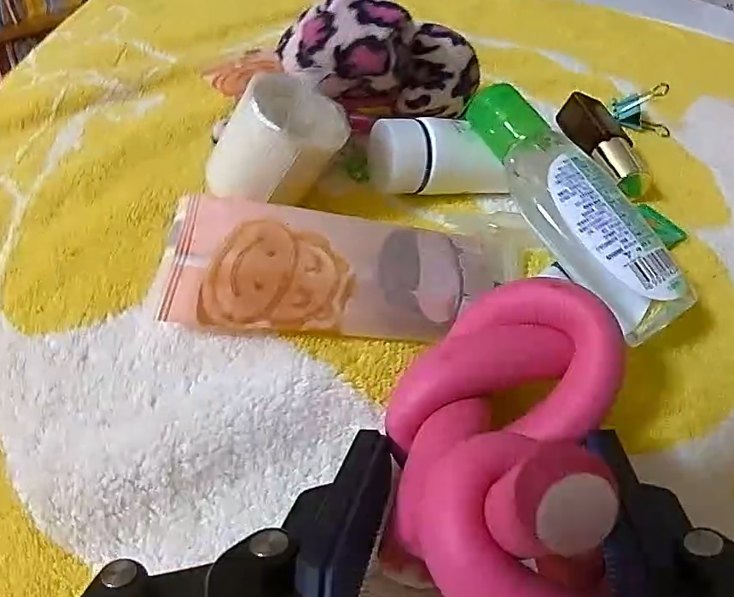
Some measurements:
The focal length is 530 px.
Input: Depth check: is the point at x=588, y=260 in front of the point at x=473, y=213 from the camera's point of view? Write 1 for yes and 0 for no.
Output: 1
Input: Nearer to camera: the point at x=282, y=441, or the point at x=329, y=170?
Output: the point at x=282, y=441
Input: What's the range from the camera to the point at x=529, y=488? (in centimeters)
Output: 7.2 cm
Input: Estimate how far the point at x=588, y=260 lies from the point at x=486, y=343 in the physical scene. (in centimeters)
Output: 5.1 cm
Input: Under 6 cm from the camera, the point at x=427, y=395? Write 1 for yes and 0 for no.
Output: 0
Input: depth of the point at x=486, y=343
(in centimeters)
Output: 11.7 cm
